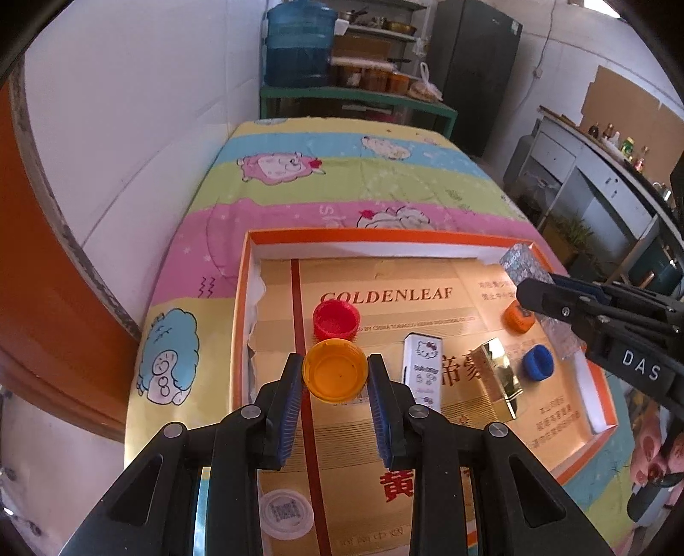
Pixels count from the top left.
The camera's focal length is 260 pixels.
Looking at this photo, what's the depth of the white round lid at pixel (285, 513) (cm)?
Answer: The white round lid at pixel (285, 513) sits 10.2 cm from the camera.
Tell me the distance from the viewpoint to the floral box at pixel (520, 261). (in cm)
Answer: Looking through the camera, the floral box at pixel (520, 261) is about 13.7 cm away.
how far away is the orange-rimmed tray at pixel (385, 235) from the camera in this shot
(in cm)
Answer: In camera coordinates, the orange-rimmed tray at pixel (385, 235) has a depth of 21.1 cm.
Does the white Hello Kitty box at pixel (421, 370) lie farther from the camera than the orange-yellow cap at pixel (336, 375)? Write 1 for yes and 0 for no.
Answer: 1
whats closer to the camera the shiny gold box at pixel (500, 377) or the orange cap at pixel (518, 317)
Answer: Depth-wise, of the shiny gold box at pixel (500, 377) and the orange cap at pixel (518, 317), the nearer is the shiny gold box.
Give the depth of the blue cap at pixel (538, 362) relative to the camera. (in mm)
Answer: Measured from the camera, the blue cap at pixel (538, 362) is 170 mm away.
